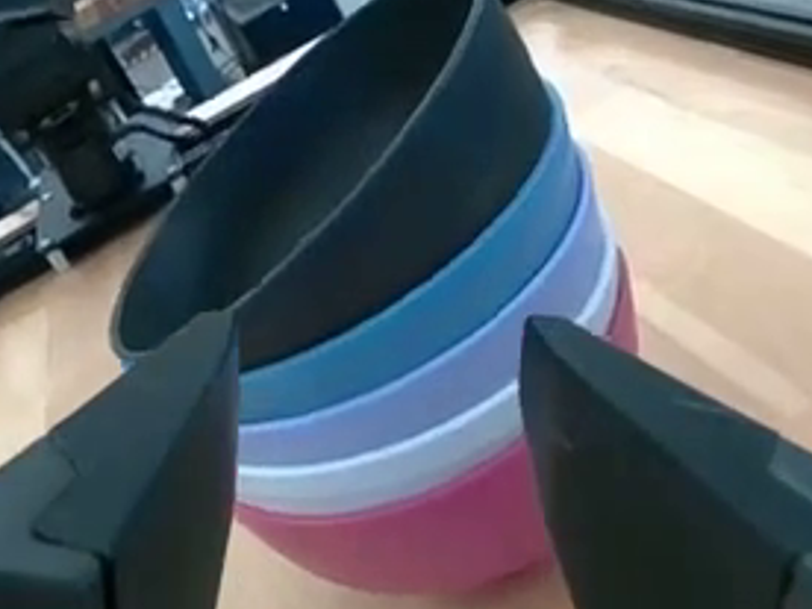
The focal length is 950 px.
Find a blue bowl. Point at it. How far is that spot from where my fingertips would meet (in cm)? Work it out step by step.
Where the fingertips would meet: pixel (396, 361), depth ≈ 10.9 cm
Blue bowl: pixel (442, 310), depth ≈ 21.3 cm
Ahead = object depth − fingertip depth = 21.3 − 10.9 = 10.4 cm
Right of the fingertips ≈ 2.1 cm
Down from the fingertips ≈ 0.6 cm
Straight-line distance = √(ahead² + right² + down²) = √(10.4² + 2.1² + 0.6²) = 10.6 cm
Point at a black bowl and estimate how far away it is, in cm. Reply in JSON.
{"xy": [422, 172], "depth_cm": 20.9}
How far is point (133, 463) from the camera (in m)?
0.07
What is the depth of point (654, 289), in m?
0.39
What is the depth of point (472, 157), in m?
0.22
